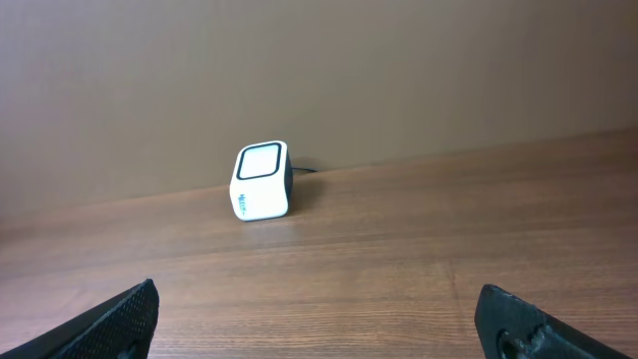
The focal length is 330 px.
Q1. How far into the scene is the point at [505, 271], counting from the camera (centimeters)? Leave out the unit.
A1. 32.8

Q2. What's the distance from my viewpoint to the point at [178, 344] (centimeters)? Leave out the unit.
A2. 33.0

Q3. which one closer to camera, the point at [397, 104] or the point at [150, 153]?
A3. point at [397, 104]

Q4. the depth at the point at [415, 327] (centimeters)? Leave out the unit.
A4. 29.1

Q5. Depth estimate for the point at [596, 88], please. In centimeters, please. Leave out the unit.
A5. 52.2

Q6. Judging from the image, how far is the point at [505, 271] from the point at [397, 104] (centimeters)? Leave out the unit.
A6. 33.1

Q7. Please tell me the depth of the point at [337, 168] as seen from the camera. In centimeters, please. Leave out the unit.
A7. 63.8

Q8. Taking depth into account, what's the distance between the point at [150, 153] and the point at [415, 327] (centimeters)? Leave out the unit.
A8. 60.5

